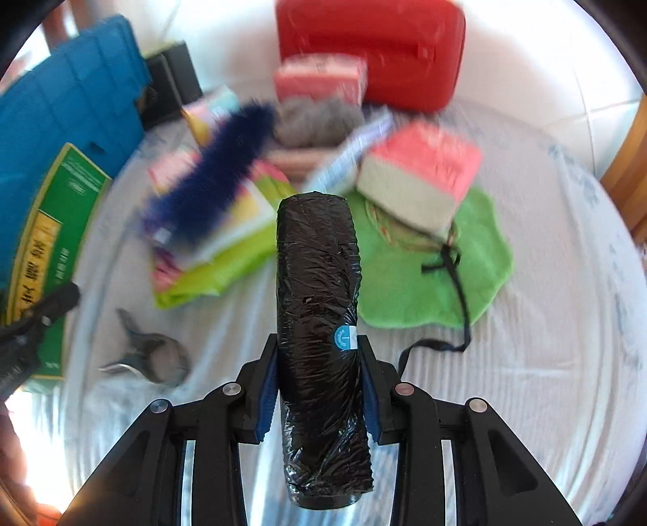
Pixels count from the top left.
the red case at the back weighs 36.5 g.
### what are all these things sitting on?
they're on a table with a pale, shiny cover over it.

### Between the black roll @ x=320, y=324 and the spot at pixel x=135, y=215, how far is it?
35.4cm.

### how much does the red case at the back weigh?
the red case weighs 36.5 g.

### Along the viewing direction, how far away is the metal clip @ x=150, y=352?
20.1cm.

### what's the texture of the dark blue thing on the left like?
fuzzy and fluffy

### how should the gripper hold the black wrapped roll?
gently around the middle, without tearing the wrap

